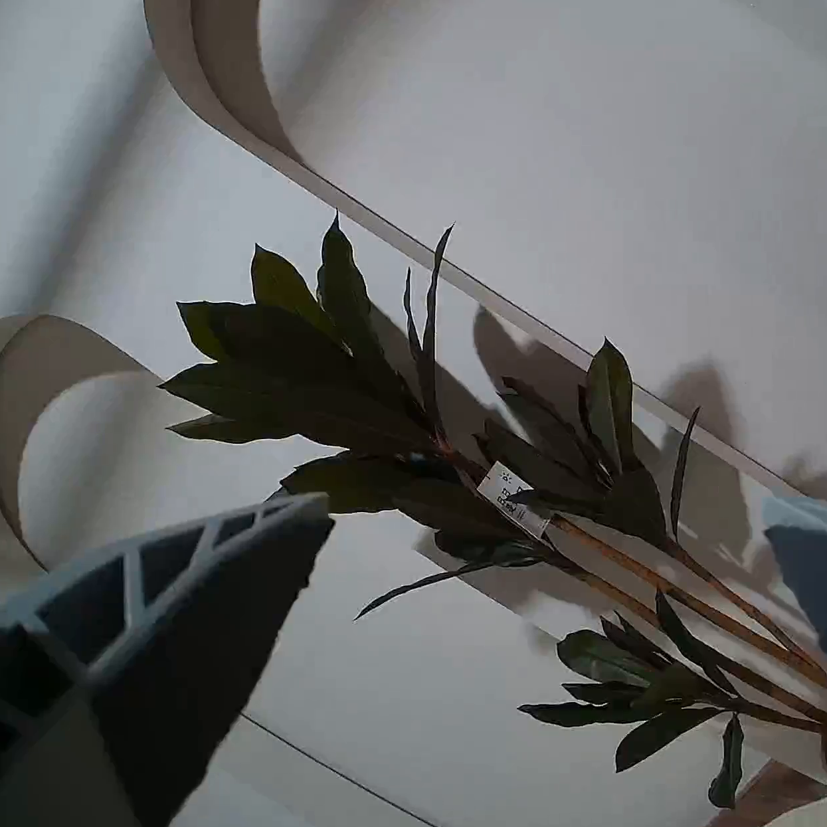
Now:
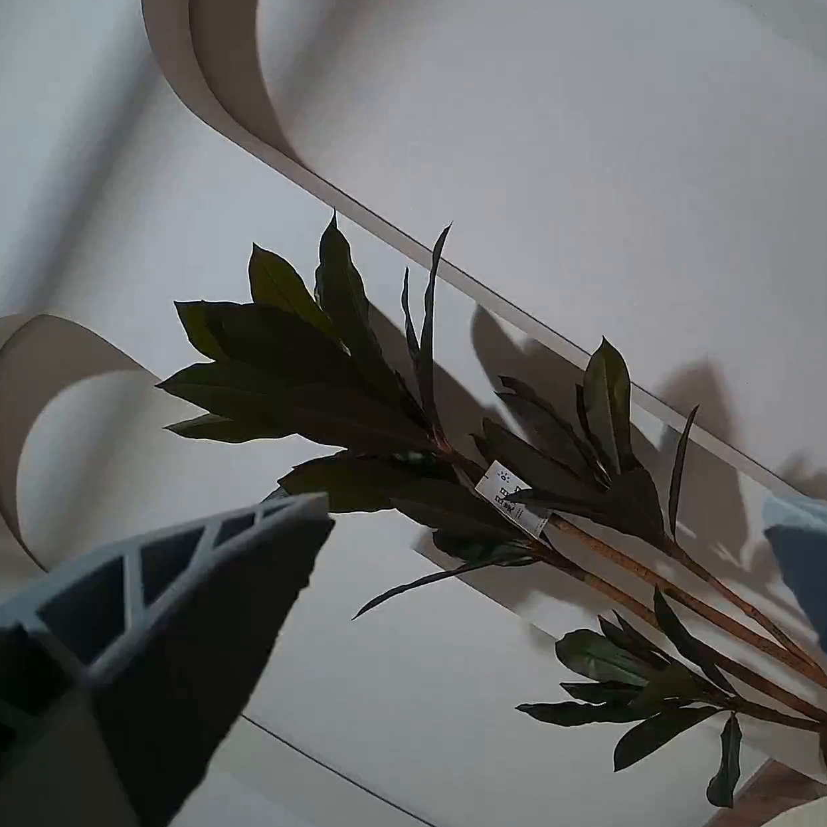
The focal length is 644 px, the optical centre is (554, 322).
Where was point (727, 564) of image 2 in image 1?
[729, 565]
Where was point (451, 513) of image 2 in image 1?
[452, 514]
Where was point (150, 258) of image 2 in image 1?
[153, 259]
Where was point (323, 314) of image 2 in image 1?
[325, 315]
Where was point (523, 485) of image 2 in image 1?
[525, 485]
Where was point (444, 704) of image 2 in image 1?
[446, 705]
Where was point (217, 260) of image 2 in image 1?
[219, 260]
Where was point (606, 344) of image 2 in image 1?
[608, 345]
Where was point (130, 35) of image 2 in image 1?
[132, 36]
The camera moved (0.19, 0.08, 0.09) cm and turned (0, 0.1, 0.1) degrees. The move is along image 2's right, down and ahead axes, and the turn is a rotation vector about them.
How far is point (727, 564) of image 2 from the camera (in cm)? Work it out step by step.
In image 1: (729, 565)
Lens distortion: small
Without the rotation = (729, 565) rotated by (0, -0.1, -0.1) degrees = (728, 565)
Disparity in x = 728 - 727 = 1 px, too small to triangulate
Estimated depth ≈ 124.1 cm
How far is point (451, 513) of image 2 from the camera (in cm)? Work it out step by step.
In image 1: (452, 514)
Lens distortion: small
Without the rotation = (452, 514) rotated by (0, -0.1, -0.1) degrees = (451, 514)
Disparity in y = 514 - 513 = 1 px, too small to triangulate
Estimated depth ≈ 95.3 cm
